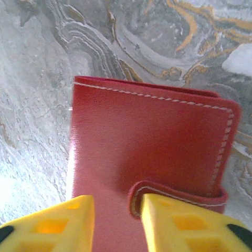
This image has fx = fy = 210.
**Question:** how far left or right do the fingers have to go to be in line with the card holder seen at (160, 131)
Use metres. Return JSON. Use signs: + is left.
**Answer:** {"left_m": -0.016}

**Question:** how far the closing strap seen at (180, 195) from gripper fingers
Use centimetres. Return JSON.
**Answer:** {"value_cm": 2.7}

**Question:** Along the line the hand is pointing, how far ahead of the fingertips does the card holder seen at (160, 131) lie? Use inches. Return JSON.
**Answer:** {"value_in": 0.2}

